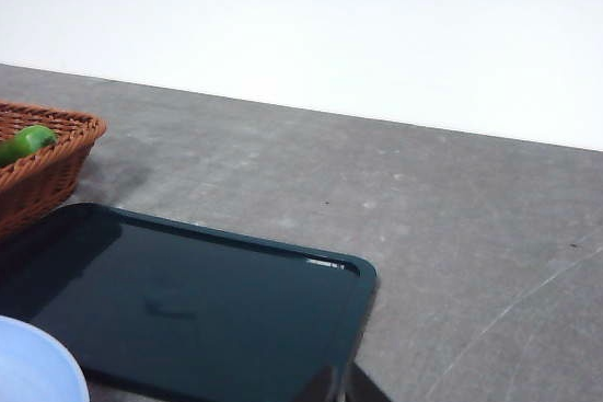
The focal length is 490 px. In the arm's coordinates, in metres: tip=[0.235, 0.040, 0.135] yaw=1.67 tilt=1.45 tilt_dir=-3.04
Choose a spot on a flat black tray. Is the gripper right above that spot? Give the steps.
Flat black tray: at (188, 316)
Where the gripper would land: below the image
Gap right in the image ≈ -0.094 m
Gap up in the image ≈ 0.169 m
Image right, in the arm's axes = (cos(yaw), sin(yaw)) = (cos(1.67), sin(1.67)) = (-0.099, 0.995)
Image up, in the arm's axes = (-sin(yaw), cos(yaw)) = (-0.995, -0.099)
Move = gap right · image right + gap up · image up = -0.094 · (-0.099, 0.995) + 0.169 · (-0.995, -0.099) = (-0.159, -0.110) m
New position = tip + move = (0.235, 0.040) + (-0.159, -0.110) = (0.076, -0.070) m
Length of the move = √((-0.159)² + (-0.110)²) = 0.193 m
Lined up (within 0.02 m)? 0.193 ≥ 0.02, so no
